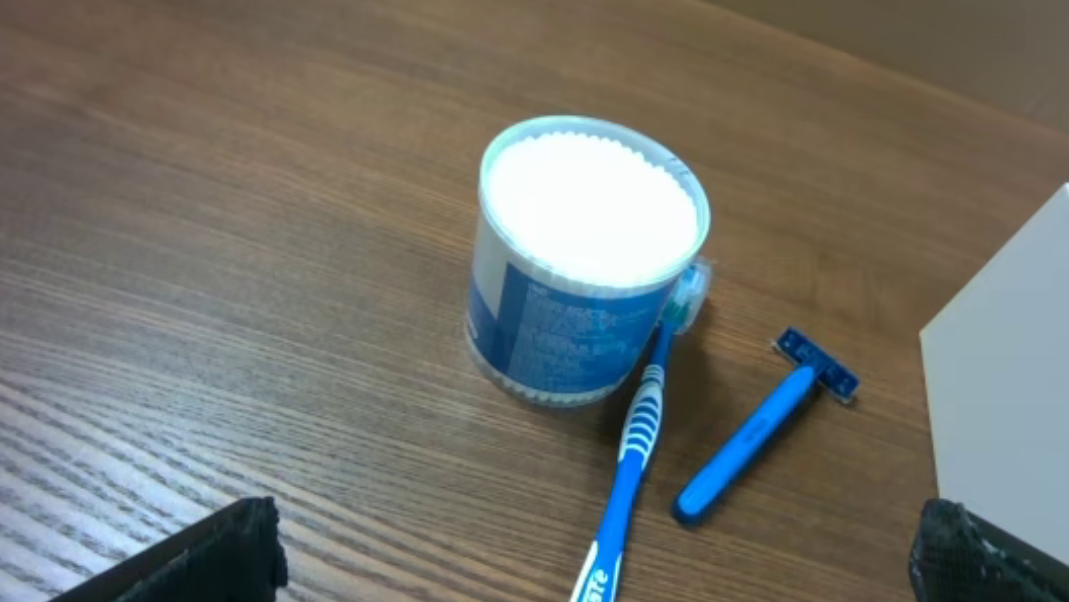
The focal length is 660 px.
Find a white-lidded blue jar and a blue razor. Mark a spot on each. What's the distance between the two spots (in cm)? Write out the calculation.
White-lidded blue jar: at (561, 327), depth ≈ 22.4 cm
Blue razor: at (816, 371), depth ≈ 29.8 cm
Gap in the image plane ≈ 11.3 cm
Depth gap = 29.8 − 22.4 = 7.4 cm
Distance = √(gap in the image plane² + depth gap²) = √(11.3² + 7.4²) = 13.5 cm
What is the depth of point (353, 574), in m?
0.205
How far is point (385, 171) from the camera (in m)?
0.327
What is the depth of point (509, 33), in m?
0.445
